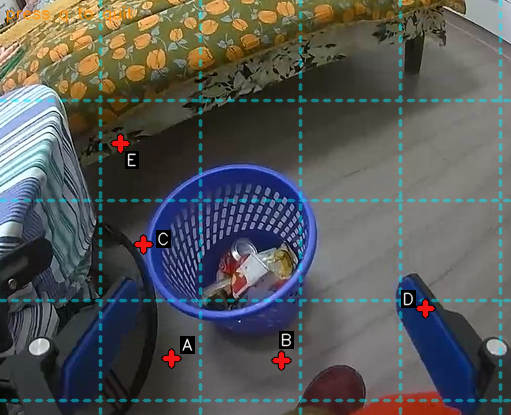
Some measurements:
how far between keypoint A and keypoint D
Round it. approximately 25 inches
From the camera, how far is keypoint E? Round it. approximately 29 inches
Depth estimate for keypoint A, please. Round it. approximately 23 inches
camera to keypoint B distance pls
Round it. approximately 22 inches
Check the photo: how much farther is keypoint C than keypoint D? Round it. approximately 26 inches
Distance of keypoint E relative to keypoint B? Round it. approximately 25 inches
